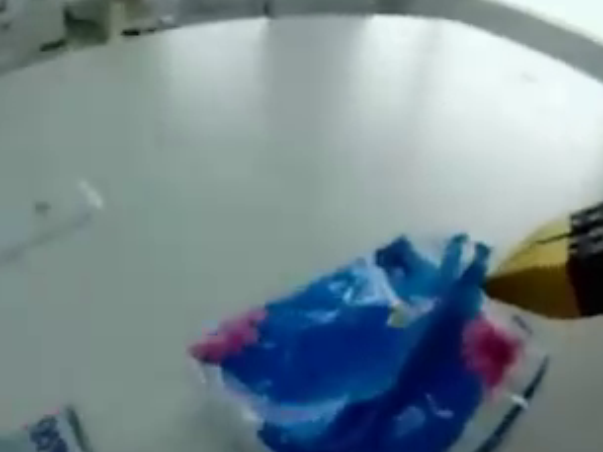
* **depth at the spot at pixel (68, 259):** 22.6 centimetres
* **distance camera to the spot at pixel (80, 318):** 19.1 centimetres
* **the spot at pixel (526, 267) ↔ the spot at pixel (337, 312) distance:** 7.8 centimetres
